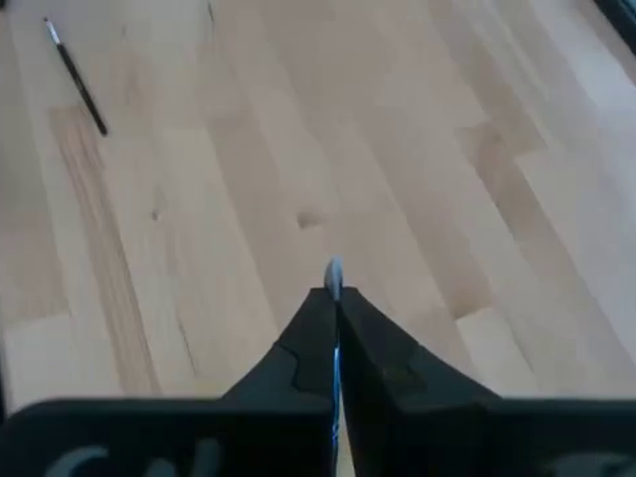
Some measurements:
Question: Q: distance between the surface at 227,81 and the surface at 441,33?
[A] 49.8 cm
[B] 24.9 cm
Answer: B

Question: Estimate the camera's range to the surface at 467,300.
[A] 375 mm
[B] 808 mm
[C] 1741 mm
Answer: A

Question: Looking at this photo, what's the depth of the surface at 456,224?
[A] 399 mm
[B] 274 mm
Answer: A

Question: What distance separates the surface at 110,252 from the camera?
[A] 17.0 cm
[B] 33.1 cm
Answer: B

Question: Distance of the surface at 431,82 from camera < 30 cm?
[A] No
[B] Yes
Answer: A

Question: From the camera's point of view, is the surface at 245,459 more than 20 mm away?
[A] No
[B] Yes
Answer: B

